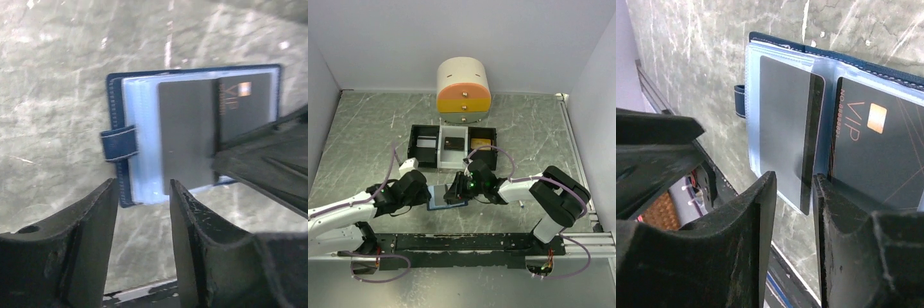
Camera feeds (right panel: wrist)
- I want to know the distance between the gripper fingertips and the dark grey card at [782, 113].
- Distance is 36mm.
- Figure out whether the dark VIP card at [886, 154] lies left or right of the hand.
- Hmm, right.
